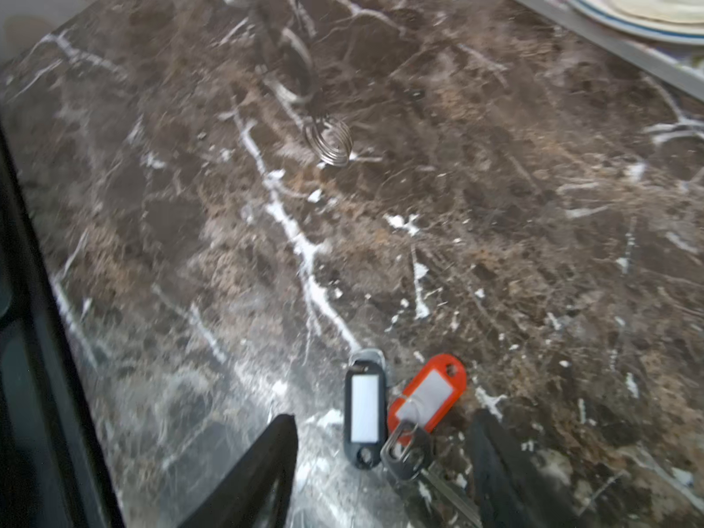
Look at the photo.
In the image, does the red-orange tag located at column 436, row 387 appear up or down from the plate located at column 673, row 31? Down.
Across the image, toward the red-orange tag located at column 436, row 387, which way does the plate located at column 673, row 31 need to go? Left or right? Left.
